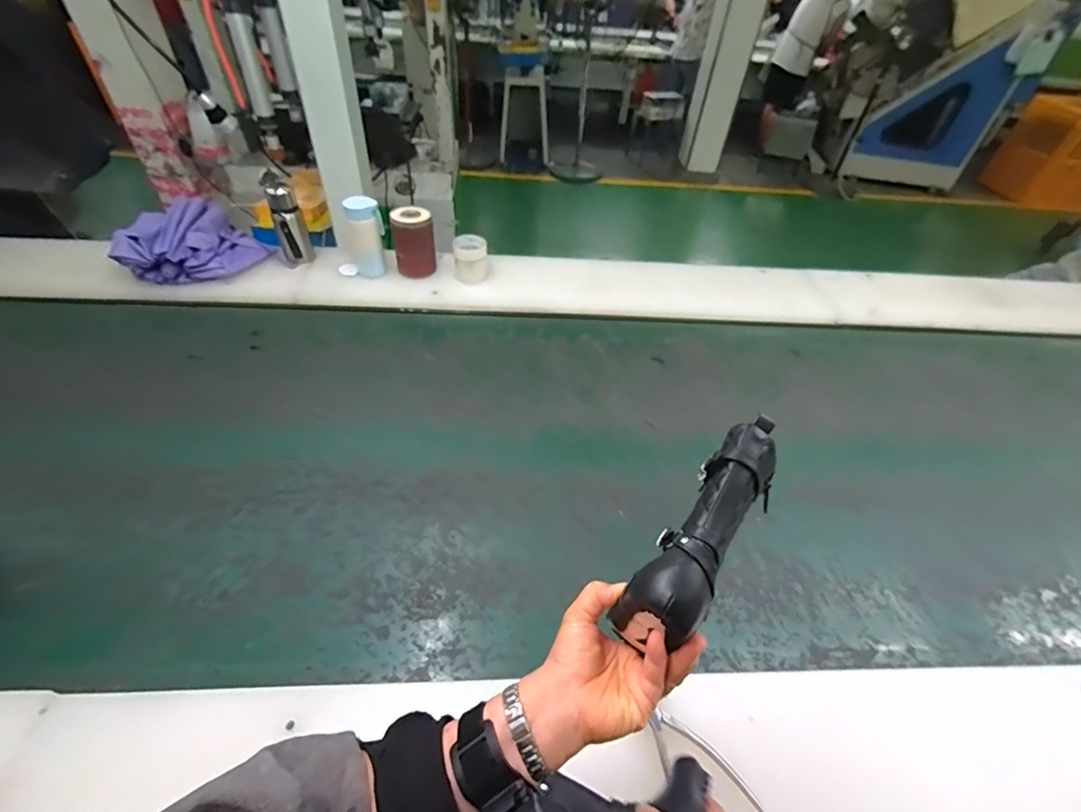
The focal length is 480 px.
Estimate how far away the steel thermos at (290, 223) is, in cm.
119.3
